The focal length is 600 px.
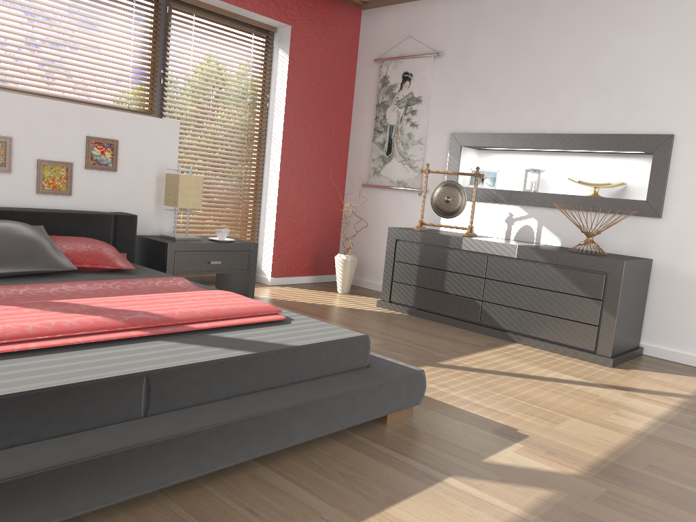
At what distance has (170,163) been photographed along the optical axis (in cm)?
410

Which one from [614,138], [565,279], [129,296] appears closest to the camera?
[129,296]

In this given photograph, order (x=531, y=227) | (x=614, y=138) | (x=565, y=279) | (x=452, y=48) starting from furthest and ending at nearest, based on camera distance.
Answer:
1. (x=452, y=48)
2. (x=531, y=227)
3. (x=614, y=138)
4. (x=565, y=279)

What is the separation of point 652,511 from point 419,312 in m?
2.57

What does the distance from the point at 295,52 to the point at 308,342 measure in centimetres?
343

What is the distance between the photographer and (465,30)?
4.64 metres

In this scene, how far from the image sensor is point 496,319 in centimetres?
389

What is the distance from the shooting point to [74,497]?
1346 mm

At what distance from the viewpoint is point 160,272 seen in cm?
324

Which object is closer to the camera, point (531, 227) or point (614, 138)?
point (614, 138)

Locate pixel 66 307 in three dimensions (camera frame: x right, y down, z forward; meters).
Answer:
(-0.95, 0.16, 2.04)

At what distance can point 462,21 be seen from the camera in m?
4.66

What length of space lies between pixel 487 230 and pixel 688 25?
1.80 m

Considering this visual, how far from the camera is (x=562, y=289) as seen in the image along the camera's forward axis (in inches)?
141

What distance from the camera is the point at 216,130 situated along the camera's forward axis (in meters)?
4.72

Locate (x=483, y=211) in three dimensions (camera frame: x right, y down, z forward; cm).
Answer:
(103, -37, 457)

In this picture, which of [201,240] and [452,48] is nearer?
[201,240]

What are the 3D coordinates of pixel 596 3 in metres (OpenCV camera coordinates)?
(1.64, -1.70, 3.97)

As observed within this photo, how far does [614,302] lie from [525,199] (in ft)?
3.85

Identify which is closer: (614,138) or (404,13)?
(614,138)

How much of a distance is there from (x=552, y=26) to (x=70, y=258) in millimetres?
3435

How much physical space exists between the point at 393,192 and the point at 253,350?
342cm

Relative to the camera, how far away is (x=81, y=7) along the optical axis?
380 cm
